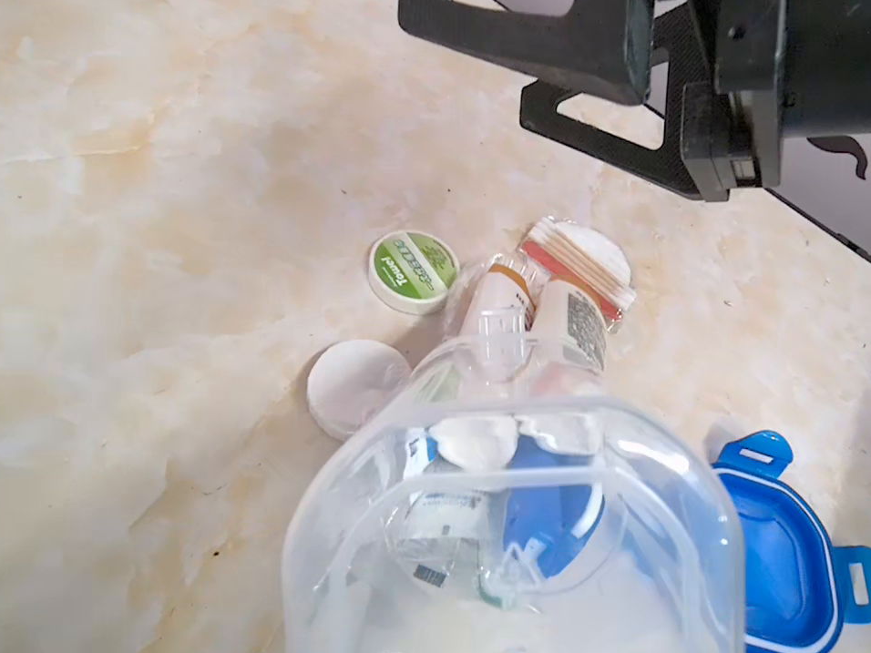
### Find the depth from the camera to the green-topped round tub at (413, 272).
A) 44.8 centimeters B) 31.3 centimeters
B)

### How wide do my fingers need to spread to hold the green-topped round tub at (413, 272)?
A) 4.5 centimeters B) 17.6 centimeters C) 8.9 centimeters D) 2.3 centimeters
A)

